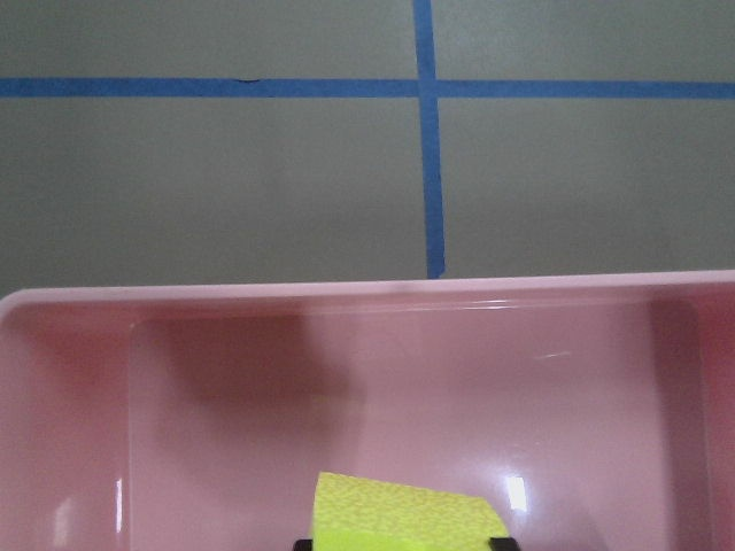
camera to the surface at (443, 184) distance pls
28.8 cm
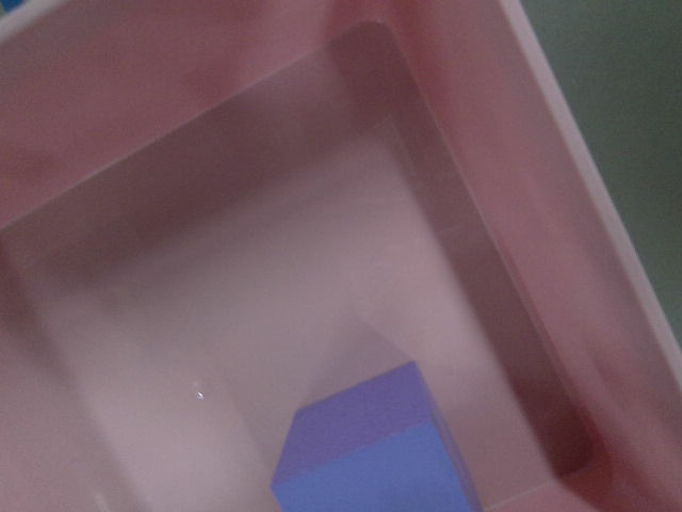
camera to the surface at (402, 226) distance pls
21.8 cm
